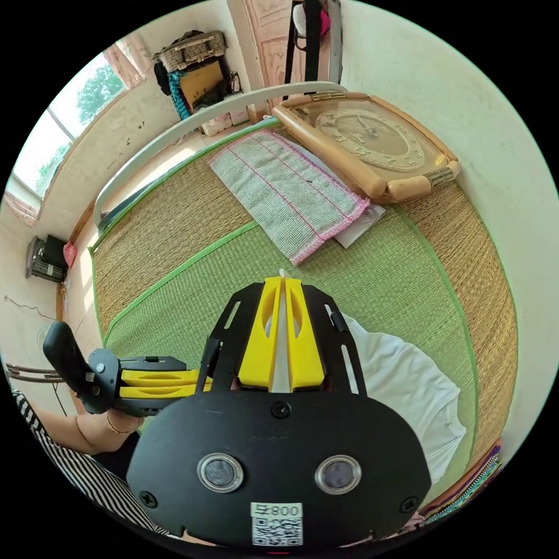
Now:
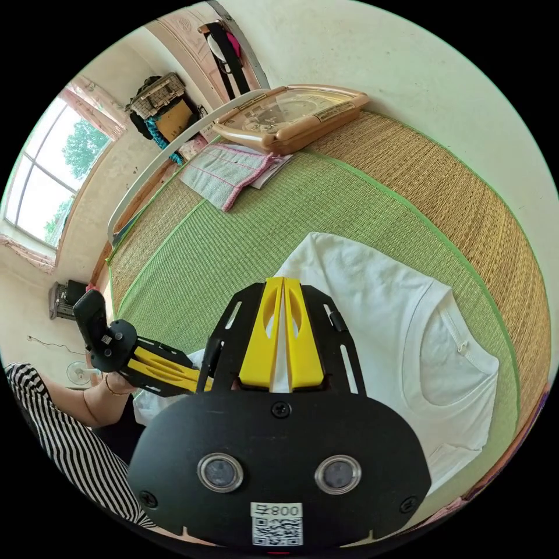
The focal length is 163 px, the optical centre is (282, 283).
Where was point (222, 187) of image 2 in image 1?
[294, 223]
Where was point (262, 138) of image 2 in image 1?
[371, 180]
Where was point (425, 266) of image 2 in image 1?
[452, 371]
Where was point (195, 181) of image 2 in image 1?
[239, 183]
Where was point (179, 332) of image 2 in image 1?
hidden
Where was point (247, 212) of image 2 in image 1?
[325, 277]
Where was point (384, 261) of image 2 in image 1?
[434, 369]
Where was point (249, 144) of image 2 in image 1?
[339, 169]
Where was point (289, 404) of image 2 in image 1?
on the gripper
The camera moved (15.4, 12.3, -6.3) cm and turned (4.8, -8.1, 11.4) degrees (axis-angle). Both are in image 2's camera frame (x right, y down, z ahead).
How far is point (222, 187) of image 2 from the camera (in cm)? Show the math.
In image 1: (294, 223)
Lens distortion: too large to triangulate
Depth ≈ 28.9 cm
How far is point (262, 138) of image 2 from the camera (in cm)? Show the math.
In image 1: (371, 180)
Lens distortion: too large to triangulate
Depth ≈ 23.5 cm
